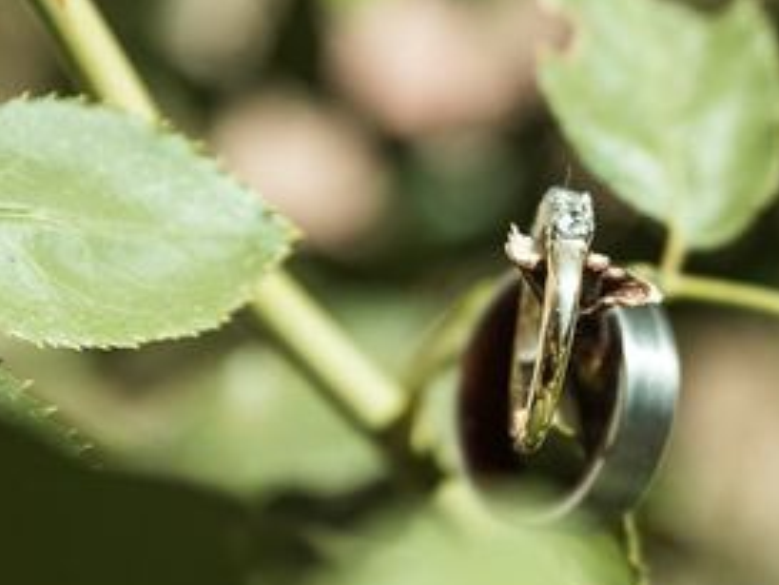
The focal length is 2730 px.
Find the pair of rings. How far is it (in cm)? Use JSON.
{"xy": [566, 372], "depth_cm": 25.7}
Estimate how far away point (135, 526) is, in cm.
18.4
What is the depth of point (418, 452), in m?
0.295
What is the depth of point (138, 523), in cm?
18.4
